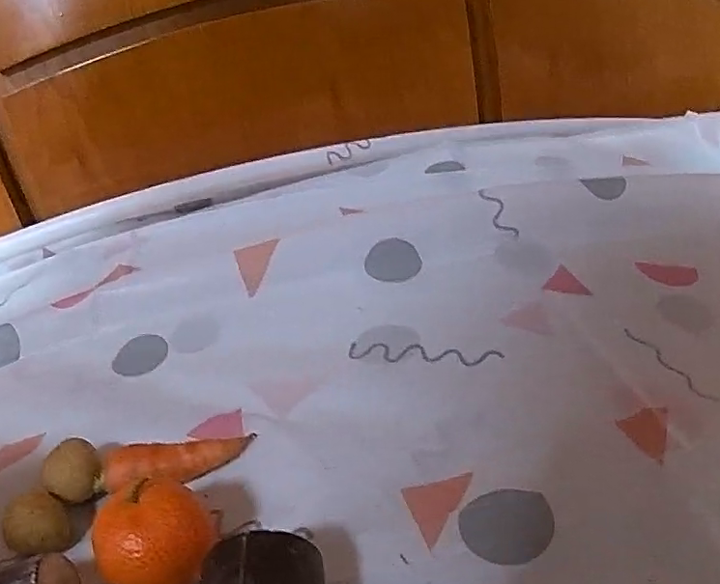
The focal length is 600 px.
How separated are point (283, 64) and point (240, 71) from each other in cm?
3.2

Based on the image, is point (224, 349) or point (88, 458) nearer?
point (88, 458)

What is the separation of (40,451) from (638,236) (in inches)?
13.02

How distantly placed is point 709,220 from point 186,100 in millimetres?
368

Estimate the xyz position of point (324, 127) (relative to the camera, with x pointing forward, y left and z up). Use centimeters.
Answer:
(45.4, 2.5, 13.0)

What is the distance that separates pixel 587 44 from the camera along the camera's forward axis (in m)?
0.441

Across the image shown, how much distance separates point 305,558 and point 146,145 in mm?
381

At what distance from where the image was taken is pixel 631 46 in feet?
1.452

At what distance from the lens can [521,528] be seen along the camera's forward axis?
0.554ft

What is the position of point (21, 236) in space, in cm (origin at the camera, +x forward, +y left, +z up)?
(42.1, 26.3, 5.9)

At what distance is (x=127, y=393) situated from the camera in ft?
0.859

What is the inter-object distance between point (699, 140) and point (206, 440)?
0.432 metres

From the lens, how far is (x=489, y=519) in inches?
6.84

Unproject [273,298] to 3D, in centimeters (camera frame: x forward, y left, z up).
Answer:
(30.8, 4.4, -0.3)

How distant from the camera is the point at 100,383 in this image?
271 millimetres

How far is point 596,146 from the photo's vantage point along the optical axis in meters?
0.437

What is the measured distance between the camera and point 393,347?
0.863ft

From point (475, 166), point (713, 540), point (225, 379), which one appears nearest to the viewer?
point (713, 540)

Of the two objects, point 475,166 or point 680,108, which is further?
point 680,108

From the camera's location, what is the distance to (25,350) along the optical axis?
0.996 ft

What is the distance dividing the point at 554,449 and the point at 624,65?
1.293 ft

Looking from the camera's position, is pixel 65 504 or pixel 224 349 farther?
pixel 224 349

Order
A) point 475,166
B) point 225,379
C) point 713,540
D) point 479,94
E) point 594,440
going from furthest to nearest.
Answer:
point 479,94, point 475,166, point 225,379, point 594,440, point 713,540
